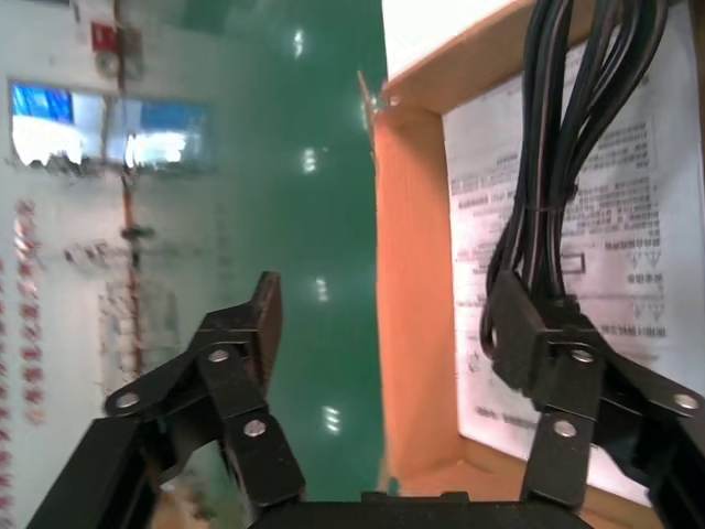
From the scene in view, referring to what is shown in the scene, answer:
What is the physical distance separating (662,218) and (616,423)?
117 millimetres

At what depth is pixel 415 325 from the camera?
0.28 meters

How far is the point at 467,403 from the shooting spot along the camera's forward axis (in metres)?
0.29

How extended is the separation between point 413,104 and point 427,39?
60 millimetres

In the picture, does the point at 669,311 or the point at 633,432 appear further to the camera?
the point at 669,311

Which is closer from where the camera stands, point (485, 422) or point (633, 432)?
point (633, 432)

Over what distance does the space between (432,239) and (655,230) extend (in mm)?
121

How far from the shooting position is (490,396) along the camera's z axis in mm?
274

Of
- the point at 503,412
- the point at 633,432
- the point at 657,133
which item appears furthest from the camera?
the point at 503,412

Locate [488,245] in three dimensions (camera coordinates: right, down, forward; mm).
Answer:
(76, -11, 267)

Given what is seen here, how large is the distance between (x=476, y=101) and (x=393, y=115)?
0.05 m

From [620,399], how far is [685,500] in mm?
23

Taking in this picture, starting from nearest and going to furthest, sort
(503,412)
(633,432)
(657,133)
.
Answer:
(633,432) → (657,133) → (503,412)

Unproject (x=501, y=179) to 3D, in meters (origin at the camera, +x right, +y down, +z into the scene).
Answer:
(0.080, -0.046, 0.256)

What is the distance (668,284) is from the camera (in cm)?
19.0

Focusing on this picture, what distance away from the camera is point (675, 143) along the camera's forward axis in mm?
185

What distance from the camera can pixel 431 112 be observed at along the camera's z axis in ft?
0.94

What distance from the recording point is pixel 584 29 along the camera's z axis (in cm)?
20.5

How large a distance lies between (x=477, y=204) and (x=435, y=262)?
4.3 centimetres

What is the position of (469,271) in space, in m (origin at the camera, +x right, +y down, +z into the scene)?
(0.069, 0.004, 0.282)

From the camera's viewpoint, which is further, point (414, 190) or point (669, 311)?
point (414, 190)

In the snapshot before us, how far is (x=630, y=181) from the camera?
0.20 meters

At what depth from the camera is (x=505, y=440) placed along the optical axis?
0.27 m
